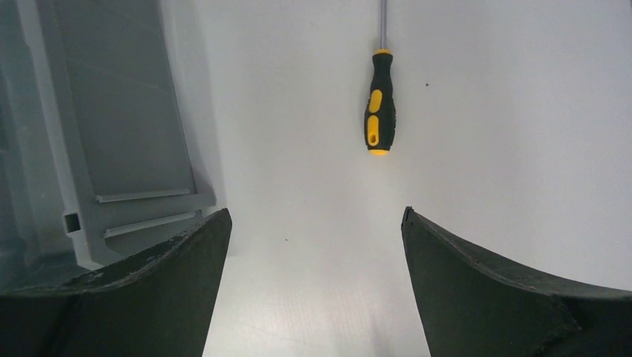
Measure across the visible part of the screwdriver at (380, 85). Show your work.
Real span ≈ 14.0 cm
Edge pixels: (380, 21), (380, 155)
Span in pixels = 155 - 21 = 134 px
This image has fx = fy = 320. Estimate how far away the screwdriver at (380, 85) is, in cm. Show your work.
Depth = focal length * real span / span in pixels = 320 * 14.0 / 134 = 33.4 cm
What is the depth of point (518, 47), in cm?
30.0
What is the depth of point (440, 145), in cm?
31.7
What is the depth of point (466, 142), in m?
0.31
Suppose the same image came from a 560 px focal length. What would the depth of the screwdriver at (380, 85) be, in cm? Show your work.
Depth = focal length * real span / span in pixels = 560 * 14.0 / 134 = 58.5 cm
